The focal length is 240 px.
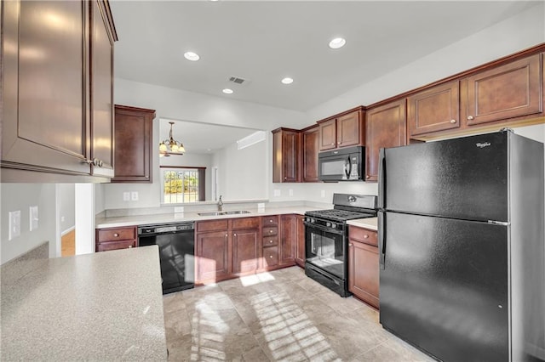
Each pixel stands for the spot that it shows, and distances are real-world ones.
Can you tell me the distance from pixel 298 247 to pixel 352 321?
1458 millimetres

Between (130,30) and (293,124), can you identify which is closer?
(130,30)

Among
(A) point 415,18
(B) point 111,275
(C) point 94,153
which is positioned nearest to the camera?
(C) point 94,153

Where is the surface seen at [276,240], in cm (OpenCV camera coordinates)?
(6, 91, 364)

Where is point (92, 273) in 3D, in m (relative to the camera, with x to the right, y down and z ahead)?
(-0.92, 0.47, 1.23)

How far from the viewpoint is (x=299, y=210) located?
383 cm

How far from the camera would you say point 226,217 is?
323 centimetres

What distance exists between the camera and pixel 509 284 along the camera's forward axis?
4.75ft

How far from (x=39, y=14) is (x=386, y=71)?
3.30m

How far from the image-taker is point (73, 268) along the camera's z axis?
4.21 feet

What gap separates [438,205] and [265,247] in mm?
2350

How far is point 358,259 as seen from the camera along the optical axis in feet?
8.70

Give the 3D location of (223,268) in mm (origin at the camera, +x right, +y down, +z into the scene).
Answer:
(-656, 1169, 3223)

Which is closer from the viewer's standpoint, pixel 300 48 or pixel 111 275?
pixel 111 275

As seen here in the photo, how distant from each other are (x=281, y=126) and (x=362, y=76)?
65.3 inches

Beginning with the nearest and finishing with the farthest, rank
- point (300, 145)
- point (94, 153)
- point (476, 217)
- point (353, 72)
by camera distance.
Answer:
point (94, 153), point (476, 217), point (353, 72), point (300, 145)

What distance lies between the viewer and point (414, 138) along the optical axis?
255 centimetres

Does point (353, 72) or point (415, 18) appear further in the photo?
point (353, 72)

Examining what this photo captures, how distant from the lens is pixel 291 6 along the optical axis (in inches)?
75.8

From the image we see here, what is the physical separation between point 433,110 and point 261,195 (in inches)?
123

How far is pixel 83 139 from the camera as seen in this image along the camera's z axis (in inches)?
35.0

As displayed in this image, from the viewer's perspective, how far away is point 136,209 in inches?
129

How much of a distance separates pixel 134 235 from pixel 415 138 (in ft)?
10.6
